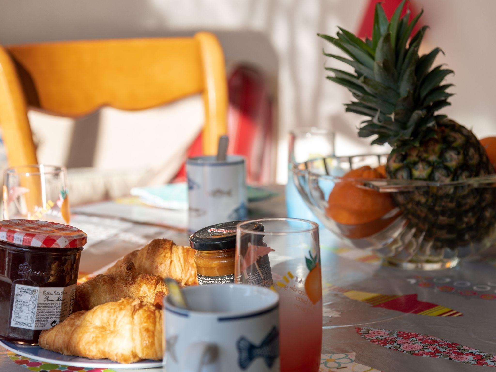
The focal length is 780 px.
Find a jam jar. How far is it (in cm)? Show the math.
Position in the image: (216, 252)
Edges: (206, 283), (225, 222)
Size in pixels = √((225 − 206)² + (283 − 222)²) = 64 px
True size ≈ 5.9 cm
Distance from the camera = focal length × true size / size in pixels = 780 × 5.9 / 64 = 71.9 cm
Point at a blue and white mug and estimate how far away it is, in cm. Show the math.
Position in the image: (215, 191)
Edges: (209, 225), (228, 155)
Size in pixels = √((228 − 209)² + (225 − 155)²) = 73 px
True size ≈ 9.3 cm
Distance from the camera = focal length × true size / size in pixels = 780 × 9.3 / 73 = 99.4 cm
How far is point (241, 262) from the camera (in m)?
0.68
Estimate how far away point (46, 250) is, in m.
0.69
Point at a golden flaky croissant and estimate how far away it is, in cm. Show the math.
Position in the image: (110, 333)
Edges: (39, 337), (161, 329)
Size in pixels = √((161 − 39)² + (337 − 329)²) = 122 px
True size ≈ 10.6 cm
Distance from the camera = focal length × true size / size in pixels = 780 × 10.6 / 122 = 67.8 cm
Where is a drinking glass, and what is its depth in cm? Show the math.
Position in the image: (302, 153)
Edges: (294, 218), (314, 127)
Size in pixels = √((314 − 294)² + (218 − 127)²) = 93 px
True size ≈ 13.2 cm
Distance from the camera = focal length × true size / size in pixels = 780 × 13.2 / 93 = 110.7 cm
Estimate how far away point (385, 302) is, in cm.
81.4
